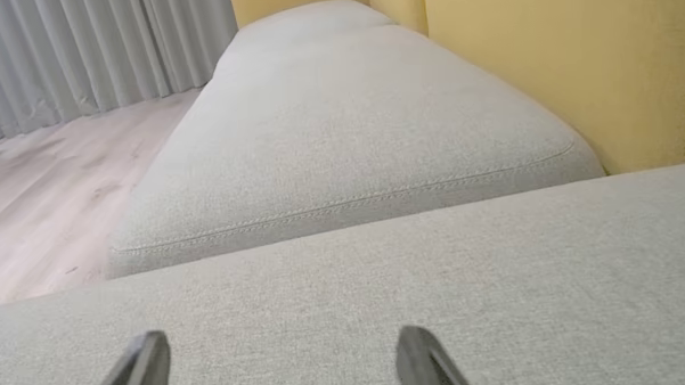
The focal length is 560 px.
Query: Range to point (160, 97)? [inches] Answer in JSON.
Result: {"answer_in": 143.9}
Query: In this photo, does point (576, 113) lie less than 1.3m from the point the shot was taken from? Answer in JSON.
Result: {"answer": true}
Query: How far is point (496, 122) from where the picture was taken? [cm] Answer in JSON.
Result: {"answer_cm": 65.7}
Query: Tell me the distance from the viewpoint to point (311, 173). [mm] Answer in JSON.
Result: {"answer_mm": 623}
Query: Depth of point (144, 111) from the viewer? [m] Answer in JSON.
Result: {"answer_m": 3.297}
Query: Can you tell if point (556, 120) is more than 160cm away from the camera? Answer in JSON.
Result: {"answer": false}
